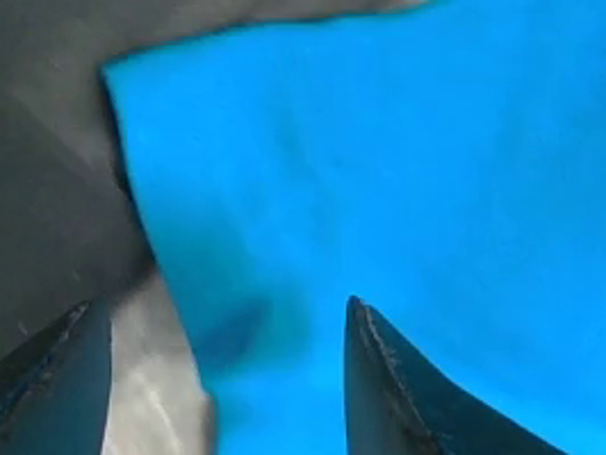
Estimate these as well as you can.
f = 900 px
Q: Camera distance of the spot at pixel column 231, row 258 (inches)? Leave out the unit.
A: 7.1
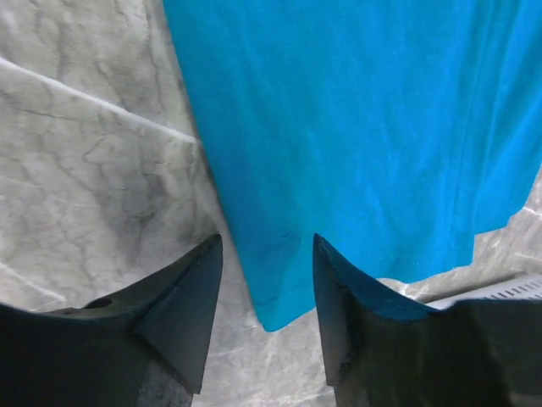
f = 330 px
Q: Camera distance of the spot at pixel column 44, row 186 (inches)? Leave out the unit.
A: 4.2
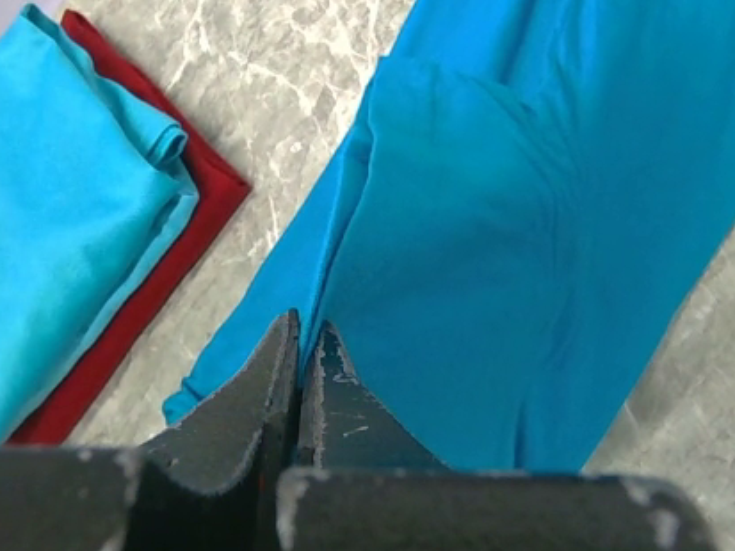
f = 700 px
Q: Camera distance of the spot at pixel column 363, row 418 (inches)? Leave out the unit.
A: 3.6
